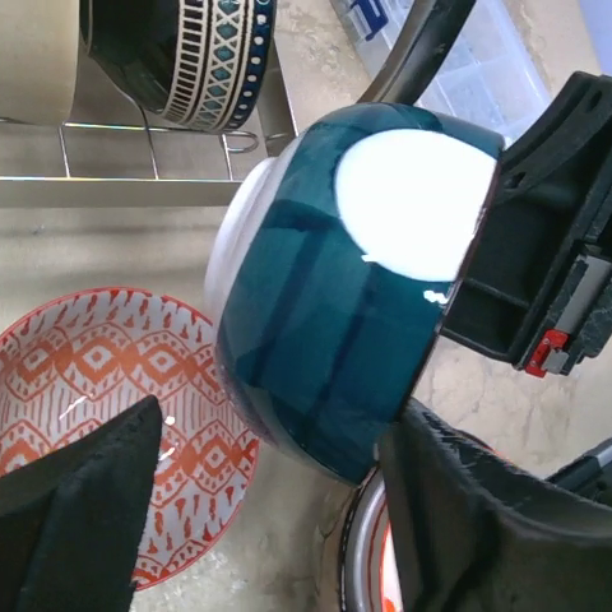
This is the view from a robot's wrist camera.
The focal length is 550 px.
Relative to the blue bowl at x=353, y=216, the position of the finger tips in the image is lower.
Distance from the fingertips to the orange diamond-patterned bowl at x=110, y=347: 133 mm.
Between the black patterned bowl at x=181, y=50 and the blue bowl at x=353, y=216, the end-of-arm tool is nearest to the blue bowl.
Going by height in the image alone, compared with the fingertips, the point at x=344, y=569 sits lower.
